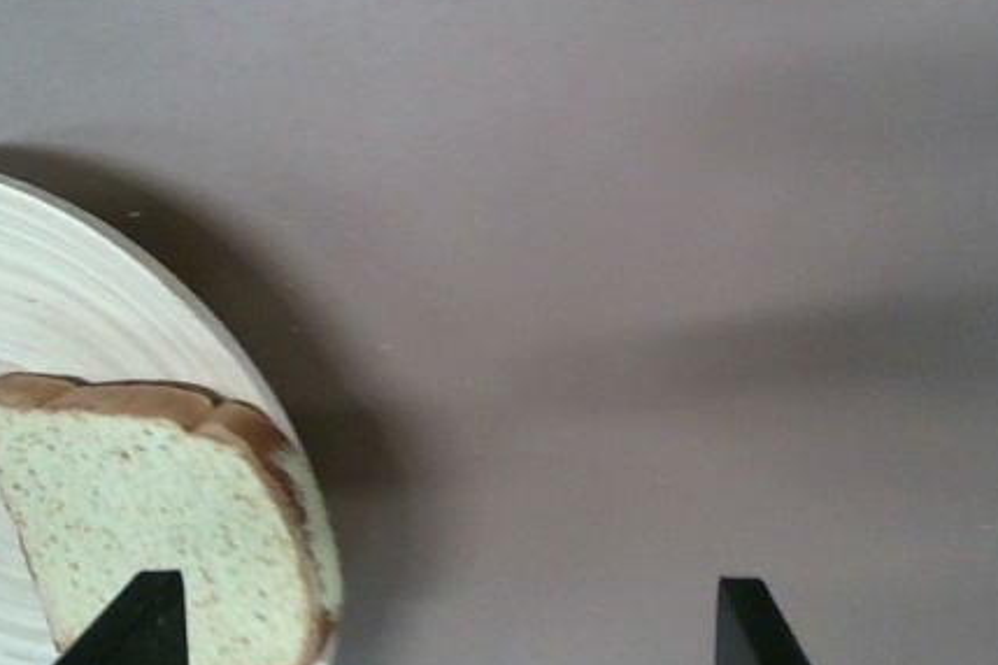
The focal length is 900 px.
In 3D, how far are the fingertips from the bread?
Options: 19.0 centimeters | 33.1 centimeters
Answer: 19.0 centimeters
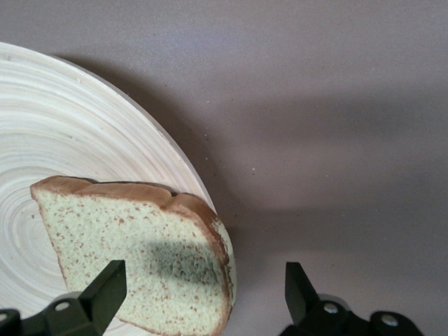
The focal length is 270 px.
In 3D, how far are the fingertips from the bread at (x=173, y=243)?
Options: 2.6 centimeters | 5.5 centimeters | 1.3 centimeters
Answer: 2.6 centimeters
